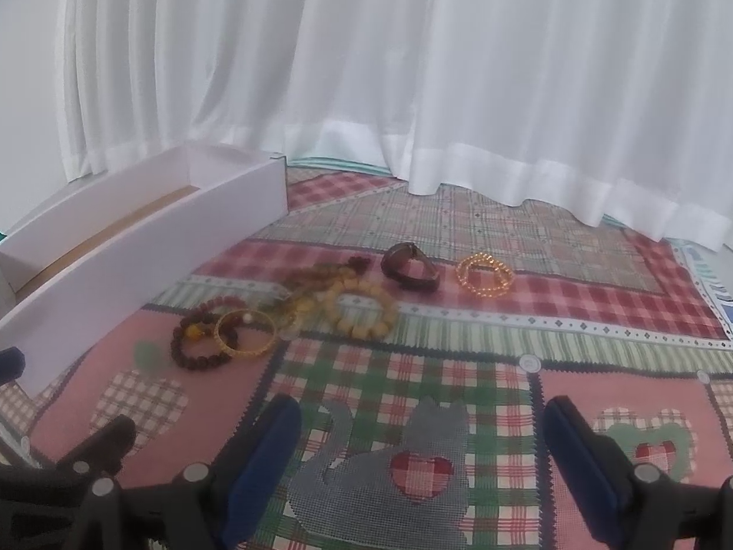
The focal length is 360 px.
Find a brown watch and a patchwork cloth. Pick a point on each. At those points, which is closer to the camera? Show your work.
Brown watch: pixel (401, 253), depth: about 44.3 cm
Patchwork cloth: pixel (421, 513), depth: about 22.4 cm
Comparison: 22.4 < 44.3
Closer to the camera: patchwork cloth
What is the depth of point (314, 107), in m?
0.666
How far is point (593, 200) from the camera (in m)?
0.591
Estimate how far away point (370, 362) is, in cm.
33.5
